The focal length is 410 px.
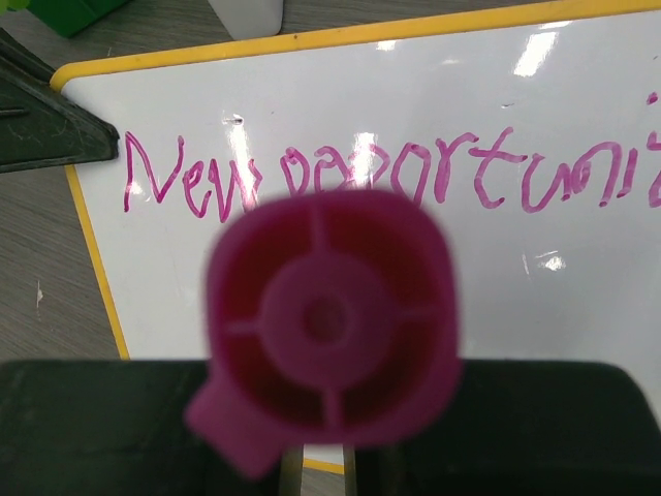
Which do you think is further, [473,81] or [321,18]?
[321,18]

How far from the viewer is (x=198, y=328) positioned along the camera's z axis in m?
0.204

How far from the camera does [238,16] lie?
32.0 centimetres

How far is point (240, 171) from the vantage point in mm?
169

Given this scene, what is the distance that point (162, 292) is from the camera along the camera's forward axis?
0.204 meters

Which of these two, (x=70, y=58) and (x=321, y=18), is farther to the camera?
(x=70, y=58)

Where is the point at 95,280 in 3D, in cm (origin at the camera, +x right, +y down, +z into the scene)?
(-18.9, 2.6, 32.1)

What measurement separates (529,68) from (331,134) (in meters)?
0.070

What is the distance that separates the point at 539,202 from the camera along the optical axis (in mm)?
140

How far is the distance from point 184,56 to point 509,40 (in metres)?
0.120

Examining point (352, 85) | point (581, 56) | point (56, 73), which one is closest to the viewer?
point (581, 56)

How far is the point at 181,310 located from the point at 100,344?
0.145 metres

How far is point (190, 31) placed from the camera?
0.373m

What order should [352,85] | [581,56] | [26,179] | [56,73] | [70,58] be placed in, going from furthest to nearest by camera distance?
[70,58] > [26,179] > [56,73] > [352,85] > [581,56]

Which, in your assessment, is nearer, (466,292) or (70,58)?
(466,292)

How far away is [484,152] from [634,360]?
95mm

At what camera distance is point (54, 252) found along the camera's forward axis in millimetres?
340

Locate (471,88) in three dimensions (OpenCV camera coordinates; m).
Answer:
(0.046, -0.053, 0.134)

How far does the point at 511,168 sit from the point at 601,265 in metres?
0.046

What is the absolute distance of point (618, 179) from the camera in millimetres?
130

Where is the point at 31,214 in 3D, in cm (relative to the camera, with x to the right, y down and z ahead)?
(-27.0, -3.0, 36.0)

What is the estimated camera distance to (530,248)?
0.146 m

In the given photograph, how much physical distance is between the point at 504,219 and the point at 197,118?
0.127 m
